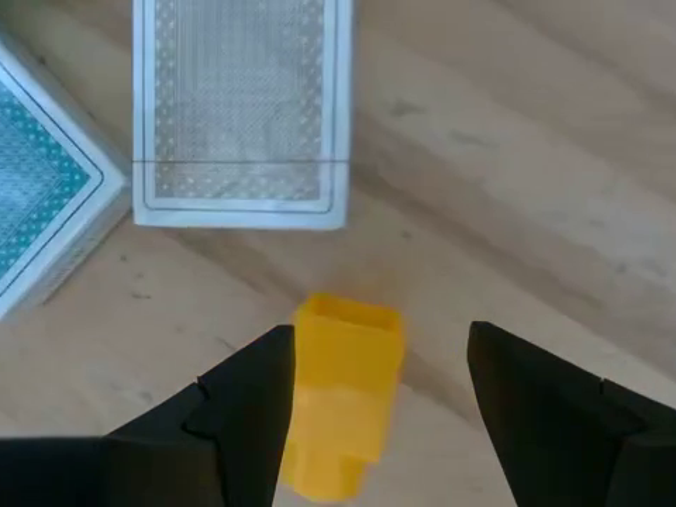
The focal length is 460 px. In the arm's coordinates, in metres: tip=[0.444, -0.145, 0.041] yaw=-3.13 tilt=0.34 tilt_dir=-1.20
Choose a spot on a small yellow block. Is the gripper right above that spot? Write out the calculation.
Small yellow block: at (341, 395)
Going straight down, the gripper lands at: (382, 325)
Gap right in the image ≈ -0.011 m
Gap up in the image ≈ -0.019 m
Image right, in the arm's axes = (cos(yaw), sin(yaw)) = (cos(-3.13), sin(-3.13)) = (-1.000, -0.012)
Image up, in the arm's axes = (-sin(yaw), cos(yaw)) = (0.012, -1.000)
Move = gap right × image right + gap up × image up = -0.011 × (-1.000, -0.012) + (-0.019) × (0.012, -1.000) = (0.011, 0.019) m
Goal = tip + move = (0.444, -0.145) + (0.011, 0.019) = (0.455, -0.126) m
Length of the move = √(0.011² + 0.019²) = 0.022 m
Lined up (within 0.02 m)? 0.022 ≥ 0.02, so no
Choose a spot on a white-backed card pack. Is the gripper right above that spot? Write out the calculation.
White-backed card pack: at (240, 114)
Going straight down, the gripper lands at: (382, 325)
Gap right in the image ≈ -0.041 m
Gap up in the image ≈ 0.060 m
Image right, in the arm's axes = (cos(yaw), sin(yaw)) = (cos(-3.13), sin(-3.13)) = (-1.000, -0.012)
Image up, in the arm's axes = (-sin(yaw), cos(yaw)) = (0.012, -1.000)
Move = gap right × image right + gap up × image up = -0.041 × (-1.000, -0.012) + 0.060 × (0.012, -1.000) = (0.042, -0.060) m
Goal = tip + move = (0.444, -0.145) + (0.042, -0.060) = (0.486, -0.205) m
Length of the move = √(0.042² + (-0.060)²) = 0.073 m
Lined up (within 0.02 m)? 0.073 ≥ 0.02, so no
